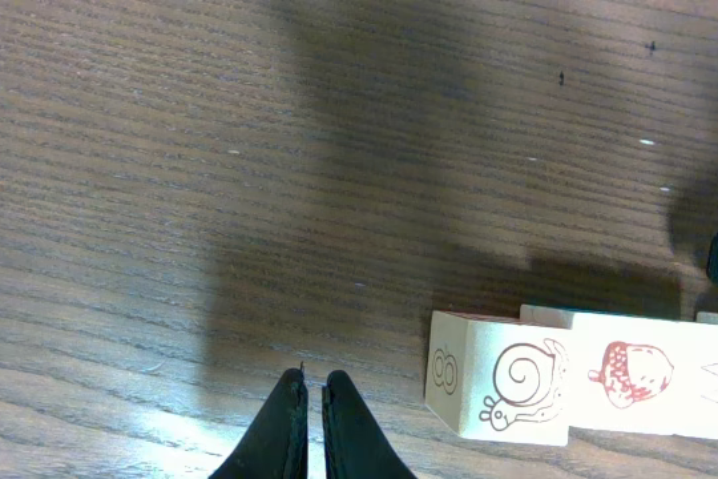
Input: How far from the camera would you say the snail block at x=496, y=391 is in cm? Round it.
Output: 11
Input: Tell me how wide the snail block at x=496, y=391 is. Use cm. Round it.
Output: 4
